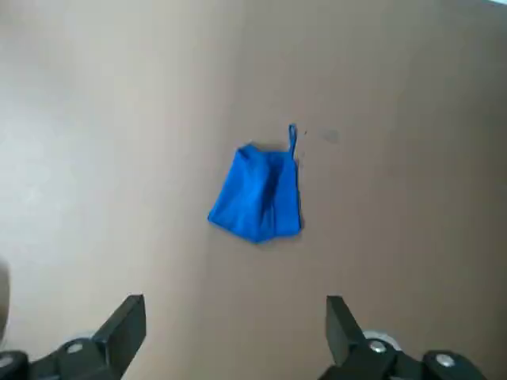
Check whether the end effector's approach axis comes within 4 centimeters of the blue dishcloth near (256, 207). Yes.
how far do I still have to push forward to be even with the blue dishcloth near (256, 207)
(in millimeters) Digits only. 366
